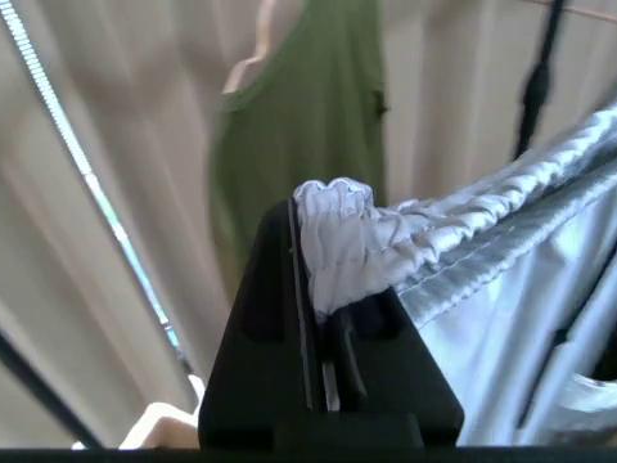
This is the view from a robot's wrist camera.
point (x=22, y=62) depth (from camera): 44.9 centimeters.
range to point (x=579, y=88): 94.1 centimeters.
point (x=64, y=135) distance from lens: 52.0 centimeters.
point (x=456, y=139) distance to camera: 86.8 centimeters.
